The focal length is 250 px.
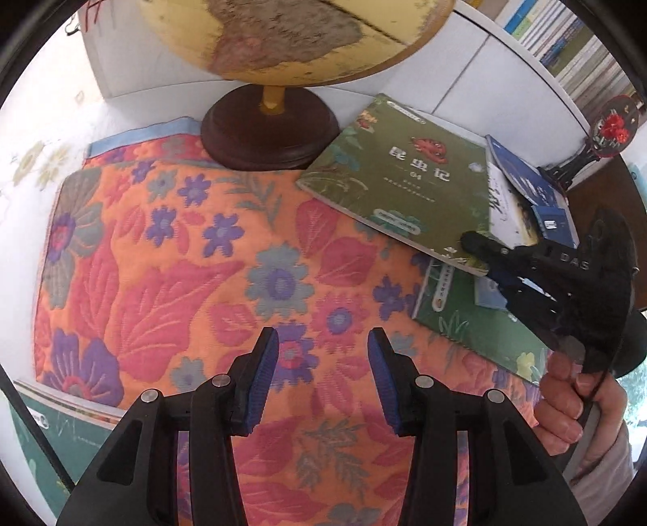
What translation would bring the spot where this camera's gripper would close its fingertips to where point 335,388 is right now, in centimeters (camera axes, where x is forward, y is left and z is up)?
(2.1, -1.0, -4.4)

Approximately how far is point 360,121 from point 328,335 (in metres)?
0.219

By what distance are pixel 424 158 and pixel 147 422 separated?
0.288m

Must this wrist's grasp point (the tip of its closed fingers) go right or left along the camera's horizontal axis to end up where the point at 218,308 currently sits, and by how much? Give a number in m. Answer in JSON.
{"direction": "left", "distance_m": 0.065}

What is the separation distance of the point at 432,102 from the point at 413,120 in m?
0.070

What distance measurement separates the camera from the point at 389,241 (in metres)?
0.191

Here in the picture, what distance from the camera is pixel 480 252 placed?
0.163m

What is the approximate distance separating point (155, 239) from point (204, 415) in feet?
0.447

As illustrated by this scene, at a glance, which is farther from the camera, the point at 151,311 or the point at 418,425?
the point at 151,311

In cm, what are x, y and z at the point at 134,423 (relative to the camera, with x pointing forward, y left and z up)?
(5.0, 5.8, -4.8)

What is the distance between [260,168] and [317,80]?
0.084 meters

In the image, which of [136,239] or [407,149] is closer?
[136,239]

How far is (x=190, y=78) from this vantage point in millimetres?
213

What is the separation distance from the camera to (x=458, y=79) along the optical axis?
0.226 meters

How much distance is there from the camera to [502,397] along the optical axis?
6.0 centimetres

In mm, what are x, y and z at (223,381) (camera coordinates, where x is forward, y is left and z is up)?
(75, 34, -39)

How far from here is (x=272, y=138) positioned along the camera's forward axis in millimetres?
189

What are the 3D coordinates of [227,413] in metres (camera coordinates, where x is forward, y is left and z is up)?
(0.065, 0.030, -0.045)

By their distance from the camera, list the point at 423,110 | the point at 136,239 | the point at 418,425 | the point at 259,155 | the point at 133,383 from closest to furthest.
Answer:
the point at 418,425 < the point at 133,383 < the point at 136,239 < the point at 259,155 < the point at 423,110

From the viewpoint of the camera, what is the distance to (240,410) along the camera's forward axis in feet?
0.219

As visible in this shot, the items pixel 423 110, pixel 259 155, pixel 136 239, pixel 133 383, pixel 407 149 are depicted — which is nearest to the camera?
pixel 133 383

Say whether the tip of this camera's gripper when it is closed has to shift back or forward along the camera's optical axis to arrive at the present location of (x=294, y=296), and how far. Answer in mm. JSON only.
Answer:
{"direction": "forward", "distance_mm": 32}

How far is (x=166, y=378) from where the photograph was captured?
0.127 m

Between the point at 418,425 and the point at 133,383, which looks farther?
the point at 133,383

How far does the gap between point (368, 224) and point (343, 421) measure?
0.468 feet

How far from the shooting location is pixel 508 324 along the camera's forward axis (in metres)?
0.195

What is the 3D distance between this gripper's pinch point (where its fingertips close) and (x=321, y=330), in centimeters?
3.0
